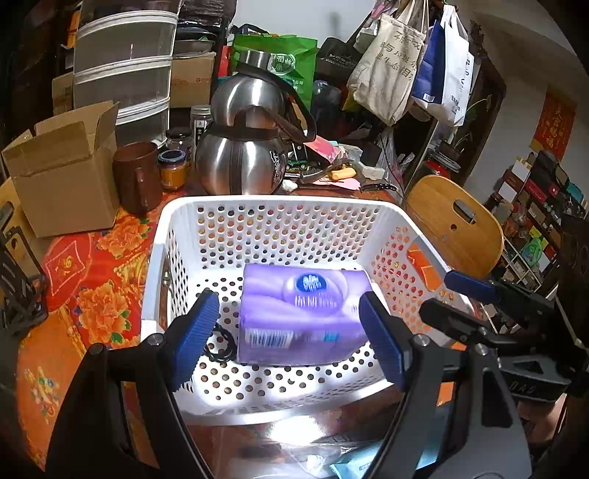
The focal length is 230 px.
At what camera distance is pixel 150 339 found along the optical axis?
0.07 meters

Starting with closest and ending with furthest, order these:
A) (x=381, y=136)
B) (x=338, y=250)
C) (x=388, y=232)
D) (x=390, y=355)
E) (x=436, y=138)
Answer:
1. (x=390, y=355)
2. (x=388, y=232)
3. (x=338, y=250)
4. (x=381, y=136)
5. (x=436, y=138)

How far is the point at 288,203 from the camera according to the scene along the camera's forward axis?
258mm

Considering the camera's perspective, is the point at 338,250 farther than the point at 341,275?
Yes

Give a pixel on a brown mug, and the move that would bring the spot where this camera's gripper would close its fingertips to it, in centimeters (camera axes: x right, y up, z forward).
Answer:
[138,177], offset (-23.2, 12.1, 15.9)

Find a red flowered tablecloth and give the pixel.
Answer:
[92,280]

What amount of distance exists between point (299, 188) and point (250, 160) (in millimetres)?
202

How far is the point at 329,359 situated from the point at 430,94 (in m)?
0.79

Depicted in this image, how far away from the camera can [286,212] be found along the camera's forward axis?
0.27 metres

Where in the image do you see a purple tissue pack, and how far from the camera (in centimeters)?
(302,313), 16.7 centimeters

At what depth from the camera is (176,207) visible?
0.681ft

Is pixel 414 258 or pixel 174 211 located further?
pixel 414 258

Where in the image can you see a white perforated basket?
(280, 206)

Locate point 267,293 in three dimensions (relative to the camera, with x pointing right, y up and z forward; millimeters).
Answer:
(-16, -47, 173)

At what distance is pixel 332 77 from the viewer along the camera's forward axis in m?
0.89

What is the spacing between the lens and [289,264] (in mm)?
321

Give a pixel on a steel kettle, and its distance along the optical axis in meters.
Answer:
(243, 162), 0.325 meters

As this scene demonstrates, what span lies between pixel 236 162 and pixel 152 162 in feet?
0.50

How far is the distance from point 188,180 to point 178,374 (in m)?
0.45

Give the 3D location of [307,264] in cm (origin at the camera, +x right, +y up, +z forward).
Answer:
(3.0, -4.5, 33.1)

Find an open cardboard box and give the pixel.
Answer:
(63, 173)

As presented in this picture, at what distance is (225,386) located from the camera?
0.618 feet

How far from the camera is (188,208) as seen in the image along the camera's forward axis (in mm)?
221
